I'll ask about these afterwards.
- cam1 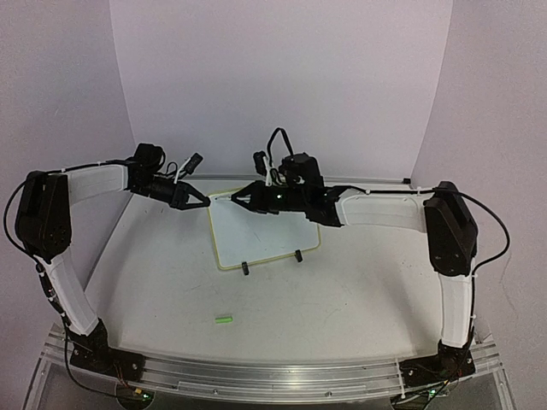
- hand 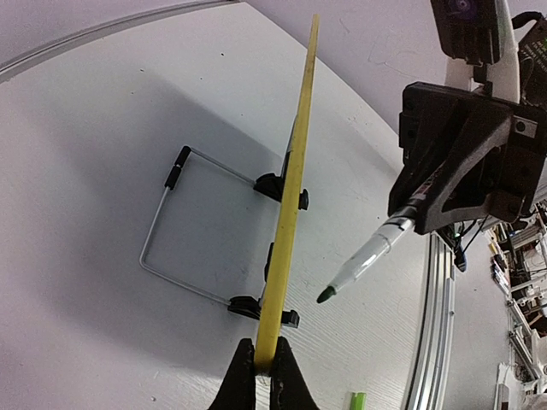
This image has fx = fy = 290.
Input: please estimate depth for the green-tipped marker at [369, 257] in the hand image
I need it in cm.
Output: roughly 10.1 cm
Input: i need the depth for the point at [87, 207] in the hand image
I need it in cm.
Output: roughly 24.7 cm
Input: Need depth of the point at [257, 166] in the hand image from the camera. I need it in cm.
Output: roughly 39.2 cm
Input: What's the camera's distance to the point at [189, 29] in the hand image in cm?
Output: roughly 47.3 cm
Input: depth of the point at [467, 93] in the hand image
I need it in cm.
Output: roughly 13.9 cm
